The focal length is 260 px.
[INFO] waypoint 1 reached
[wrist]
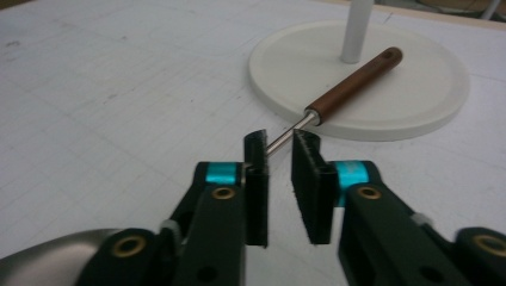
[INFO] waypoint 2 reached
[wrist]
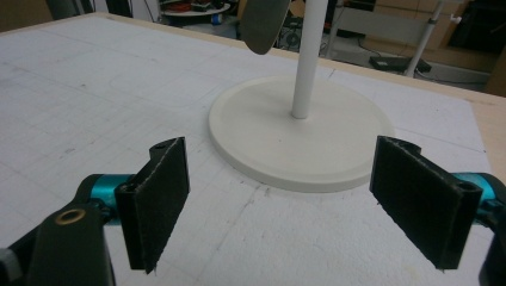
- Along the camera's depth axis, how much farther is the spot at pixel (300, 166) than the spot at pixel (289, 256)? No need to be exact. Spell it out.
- Fifty-two millimetres.
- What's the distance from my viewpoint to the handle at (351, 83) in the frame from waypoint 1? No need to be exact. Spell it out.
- Two hundred five millimetres.
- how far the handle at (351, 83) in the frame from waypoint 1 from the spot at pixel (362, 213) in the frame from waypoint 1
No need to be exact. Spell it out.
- One hundred sixty-four millimetres.
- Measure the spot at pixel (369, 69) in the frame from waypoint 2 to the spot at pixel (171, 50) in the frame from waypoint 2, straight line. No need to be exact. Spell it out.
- Three hundred fifty millimetres.
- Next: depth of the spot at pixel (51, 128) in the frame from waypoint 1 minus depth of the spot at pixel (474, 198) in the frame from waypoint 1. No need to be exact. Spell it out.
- Sixty-nine millimetres.
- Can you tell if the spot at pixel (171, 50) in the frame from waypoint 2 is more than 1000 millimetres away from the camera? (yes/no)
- No.
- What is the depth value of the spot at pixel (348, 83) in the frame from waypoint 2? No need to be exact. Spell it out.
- Three hundred eighty-four millimetres.
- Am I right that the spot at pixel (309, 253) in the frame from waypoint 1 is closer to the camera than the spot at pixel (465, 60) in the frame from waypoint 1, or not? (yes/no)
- Yes.
